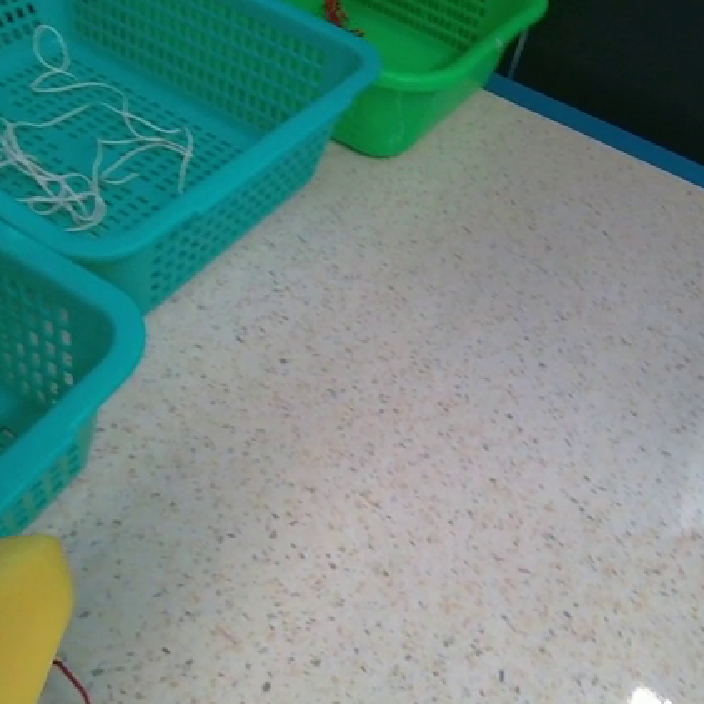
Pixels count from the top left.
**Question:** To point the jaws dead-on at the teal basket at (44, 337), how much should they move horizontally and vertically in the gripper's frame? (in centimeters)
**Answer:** 16.5 centimeters left, 6.8 centimeters down

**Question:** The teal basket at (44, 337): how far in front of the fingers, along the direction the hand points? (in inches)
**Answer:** 8.0 inches

